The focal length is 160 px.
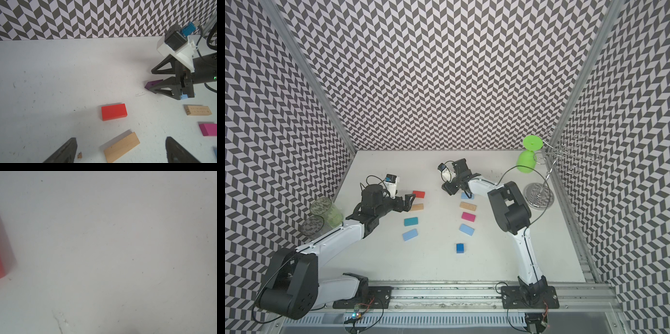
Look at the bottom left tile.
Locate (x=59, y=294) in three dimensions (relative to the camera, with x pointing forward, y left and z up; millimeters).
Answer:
(124, 37, -31)

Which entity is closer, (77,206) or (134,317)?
(134,317)

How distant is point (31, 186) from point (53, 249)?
0.07 m

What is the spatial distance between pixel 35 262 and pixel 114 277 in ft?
0.21

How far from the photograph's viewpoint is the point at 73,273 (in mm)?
132

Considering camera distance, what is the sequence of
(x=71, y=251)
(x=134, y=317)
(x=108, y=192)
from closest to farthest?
1. (x=134, y=317)
2. (x=71, y=251)
3. (x=108, y=192)

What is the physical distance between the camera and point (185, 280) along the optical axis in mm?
133

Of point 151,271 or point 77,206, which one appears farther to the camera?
point 77,206

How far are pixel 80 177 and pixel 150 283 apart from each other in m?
0.12

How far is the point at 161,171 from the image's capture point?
183 mm

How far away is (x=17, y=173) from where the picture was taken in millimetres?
169

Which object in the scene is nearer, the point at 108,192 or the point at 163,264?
the point at 163,264

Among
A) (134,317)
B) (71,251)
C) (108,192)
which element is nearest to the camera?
(134,317)

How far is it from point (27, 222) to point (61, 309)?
78 mm

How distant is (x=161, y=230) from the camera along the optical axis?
0.501 feet

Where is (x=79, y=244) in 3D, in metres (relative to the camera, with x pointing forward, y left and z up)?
(0.143, 0.024, 0.006)

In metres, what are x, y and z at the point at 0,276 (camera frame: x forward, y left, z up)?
(0.125, 0.081, -0.017)

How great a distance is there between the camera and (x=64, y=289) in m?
0.13

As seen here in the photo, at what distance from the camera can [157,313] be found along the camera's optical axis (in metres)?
0.12

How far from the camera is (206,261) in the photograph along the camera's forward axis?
142 mm

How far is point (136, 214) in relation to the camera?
15.8 cm

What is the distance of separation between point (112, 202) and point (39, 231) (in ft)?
0.23

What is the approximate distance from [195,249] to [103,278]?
0.09m
